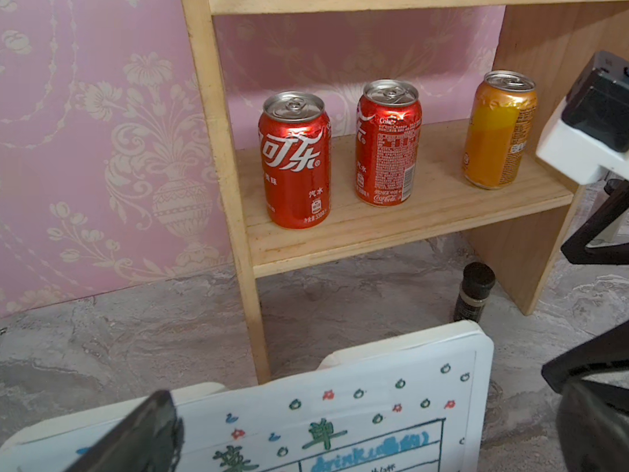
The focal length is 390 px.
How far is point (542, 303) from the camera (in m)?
0.608
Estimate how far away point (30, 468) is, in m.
0.160
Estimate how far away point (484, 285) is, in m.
0.493
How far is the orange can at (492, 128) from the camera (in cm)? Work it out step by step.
Real size ~ 6.2 cm
Edge pixels: (469, 122), (527, 138)
Size in pixels = sqrt((527 - 469)**2 + (138 - 122)**2) = 60 px
Distance = focal length * real size / size in pixels = 390 * 6.2 / 60 = 40.3 cm
